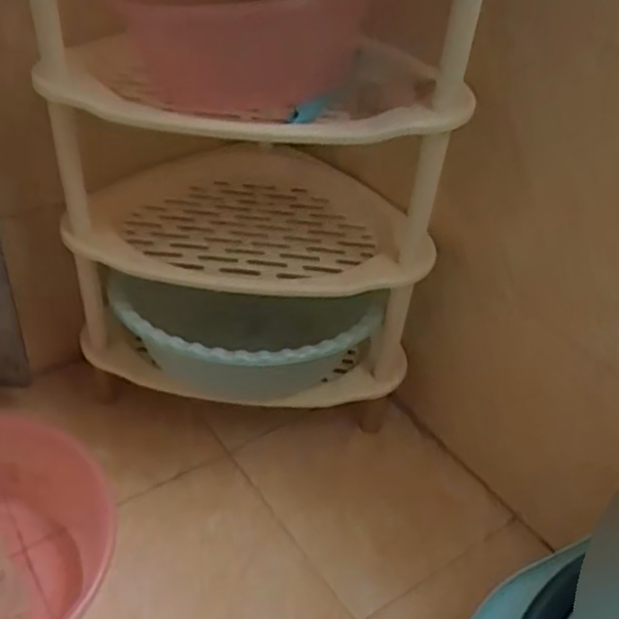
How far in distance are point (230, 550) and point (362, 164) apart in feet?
1.828

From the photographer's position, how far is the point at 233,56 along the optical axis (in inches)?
27.64

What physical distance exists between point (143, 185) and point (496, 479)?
2.108ft

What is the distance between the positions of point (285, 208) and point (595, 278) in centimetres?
41.8

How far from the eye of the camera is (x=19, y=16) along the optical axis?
67.8cm

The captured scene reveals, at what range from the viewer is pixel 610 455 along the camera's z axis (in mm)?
784

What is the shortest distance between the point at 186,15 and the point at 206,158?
385 mm

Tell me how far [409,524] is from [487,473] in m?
0.138

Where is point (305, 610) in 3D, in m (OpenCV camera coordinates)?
(-0.006, 0.358, 0.796)

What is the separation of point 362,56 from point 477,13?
22.2cm

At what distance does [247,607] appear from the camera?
78.7 centimetres

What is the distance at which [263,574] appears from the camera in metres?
0.822

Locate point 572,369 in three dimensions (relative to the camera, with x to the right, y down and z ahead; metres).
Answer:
(0.307, 0.071, 0.819)

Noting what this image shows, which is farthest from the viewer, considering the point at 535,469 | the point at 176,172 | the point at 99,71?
the point at 176,172

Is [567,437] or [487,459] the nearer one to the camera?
[567,437]

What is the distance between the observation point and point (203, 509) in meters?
0.872

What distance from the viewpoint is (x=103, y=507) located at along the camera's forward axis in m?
0.832

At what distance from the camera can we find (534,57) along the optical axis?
725 millimetres

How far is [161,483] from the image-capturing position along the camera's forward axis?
89.7cm

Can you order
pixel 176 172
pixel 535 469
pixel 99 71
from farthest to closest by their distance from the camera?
pixel 176 172, pixel 535 469, pixel 99 71

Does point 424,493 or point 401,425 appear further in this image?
point 401,425

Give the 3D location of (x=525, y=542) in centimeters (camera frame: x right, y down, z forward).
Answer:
(27.7, 30.2, 89.1)

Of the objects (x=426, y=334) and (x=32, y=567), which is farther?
(x=426, y=334)
